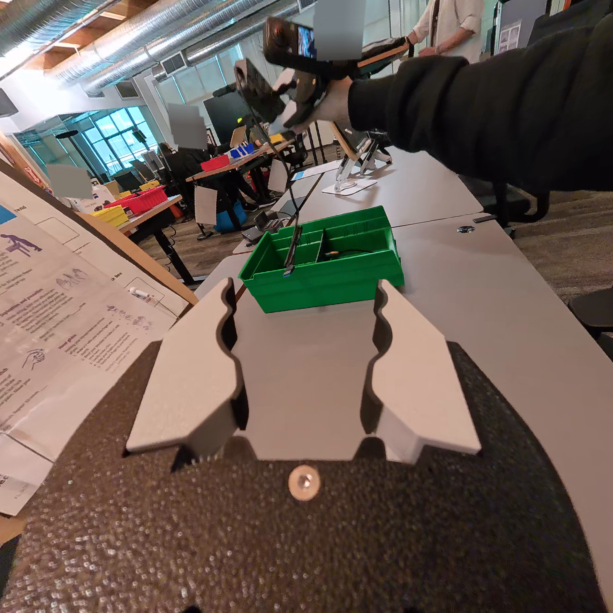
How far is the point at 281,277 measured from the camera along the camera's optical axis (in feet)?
1.540

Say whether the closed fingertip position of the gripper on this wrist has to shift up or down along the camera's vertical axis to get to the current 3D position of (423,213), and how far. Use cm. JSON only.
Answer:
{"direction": "up", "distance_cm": 24.1}

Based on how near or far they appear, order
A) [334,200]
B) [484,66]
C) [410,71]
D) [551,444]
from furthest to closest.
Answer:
[334,200] → [410,71] → [484,66] → [551,444]

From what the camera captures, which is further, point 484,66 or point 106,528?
point 484,66

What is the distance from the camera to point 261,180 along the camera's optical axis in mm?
4164

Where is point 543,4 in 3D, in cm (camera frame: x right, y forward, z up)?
(101.5, 110.2, 129.3)

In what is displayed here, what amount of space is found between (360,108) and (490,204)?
0.932 meters

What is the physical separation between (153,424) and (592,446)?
1.175 ft

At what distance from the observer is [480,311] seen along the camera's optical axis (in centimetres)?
39.1

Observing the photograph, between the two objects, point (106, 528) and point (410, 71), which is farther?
point (410, 71)

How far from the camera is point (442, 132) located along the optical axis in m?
0.349

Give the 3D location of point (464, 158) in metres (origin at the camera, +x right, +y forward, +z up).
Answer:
(0.214, 0.348, 0.200)

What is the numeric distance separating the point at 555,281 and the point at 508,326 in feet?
4.644

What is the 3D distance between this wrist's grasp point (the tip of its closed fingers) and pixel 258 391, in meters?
0.287

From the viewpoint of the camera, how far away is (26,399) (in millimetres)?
256

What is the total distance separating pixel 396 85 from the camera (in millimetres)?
352

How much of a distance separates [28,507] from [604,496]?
1.613 feet

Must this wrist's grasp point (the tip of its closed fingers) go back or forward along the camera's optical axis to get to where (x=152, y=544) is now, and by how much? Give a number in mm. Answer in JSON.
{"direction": "back", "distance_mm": 110}

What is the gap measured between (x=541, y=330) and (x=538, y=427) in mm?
142

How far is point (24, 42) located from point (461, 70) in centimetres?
553.7

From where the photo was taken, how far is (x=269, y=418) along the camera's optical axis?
350 millimetres

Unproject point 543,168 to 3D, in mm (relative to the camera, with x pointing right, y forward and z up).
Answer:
(283, 307, 165)

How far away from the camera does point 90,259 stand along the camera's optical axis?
351mm

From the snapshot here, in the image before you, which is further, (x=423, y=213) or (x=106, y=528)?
(x=423, y=213)

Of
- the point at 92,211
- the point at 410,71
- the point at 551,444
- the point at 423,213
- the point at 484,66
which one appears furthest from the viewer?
the point at 92,211

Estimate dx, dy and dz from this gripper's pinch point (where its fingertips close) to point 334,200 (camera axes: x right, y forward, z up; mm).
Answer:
(114, 885, 414)

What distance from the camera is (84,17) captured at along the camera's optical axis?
9.983ft
